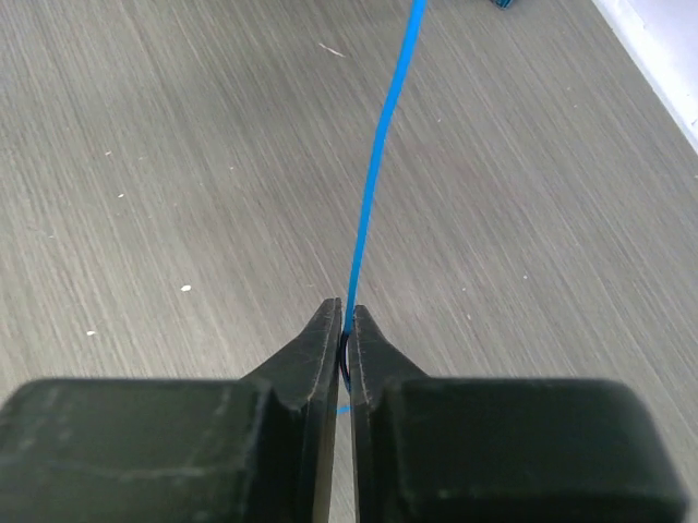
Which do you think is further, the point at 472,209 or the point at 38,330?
the point at 472,209

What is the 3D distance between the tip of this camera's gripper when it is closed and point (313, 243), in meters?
0.170

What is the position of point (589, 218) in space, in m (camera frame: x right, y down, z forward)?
(0.216, -0.039, 0.383)

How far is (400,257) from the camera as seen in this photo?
1.076 ft

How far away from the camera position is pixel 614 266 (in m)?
0.372

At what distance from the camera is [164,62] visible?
1.089ft

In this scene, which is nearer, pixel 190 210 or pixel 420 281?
pixel 190 210

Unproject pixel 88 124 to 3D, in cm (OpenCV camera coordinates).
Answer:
(-18.8, -9.8, 30.3)

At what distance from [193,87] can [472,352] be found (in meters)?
0.295

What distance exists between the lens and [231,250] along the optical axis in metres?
0.300

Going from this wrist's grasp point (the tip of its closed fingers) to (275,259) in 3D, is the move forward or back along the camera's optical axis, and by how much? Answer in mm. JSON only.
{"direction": "forward", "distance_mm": 155}

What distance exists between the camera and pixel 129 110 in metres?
0.314

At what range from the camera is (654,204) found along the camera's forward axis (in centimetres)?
40.7

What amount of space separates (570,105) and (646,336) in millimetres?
230

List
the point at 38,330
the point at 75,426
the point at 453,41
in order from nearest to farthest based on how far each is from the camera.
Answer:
1. the point at 75,426
2. the point at 38,330
3. the point at 453,41

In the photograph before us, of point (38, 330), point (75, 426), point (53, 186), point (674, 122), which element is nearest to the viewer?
point (75, 426)

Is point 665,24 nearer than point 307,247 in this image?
No

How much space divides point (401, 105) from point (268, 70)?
11.6 centimetres

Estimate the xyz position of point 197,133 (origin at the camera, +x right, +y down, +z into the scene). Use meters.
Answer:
(-0.115, -0.096, 0.320)

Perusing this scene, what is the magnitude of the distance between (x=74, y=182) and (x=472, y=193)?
0.301 metres

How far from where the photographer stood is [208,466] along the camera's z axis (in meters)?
0.034

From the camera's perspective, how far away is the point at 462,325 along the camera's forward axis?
1.059 feet

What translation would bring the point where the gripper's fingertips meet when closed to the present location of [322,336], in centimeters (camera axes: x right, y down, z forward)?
(-0.5, 0.1, -3.9)

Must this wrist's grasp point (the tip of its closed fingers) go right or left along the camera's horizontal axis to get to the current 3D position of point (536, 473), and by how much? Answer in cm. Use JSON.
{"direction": "right", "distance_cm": 1.6}

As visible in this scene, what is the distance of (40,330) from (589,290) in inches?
15.93

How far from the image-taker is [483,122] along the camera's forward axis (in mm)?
388

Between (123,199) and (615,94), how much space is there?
1.562ft
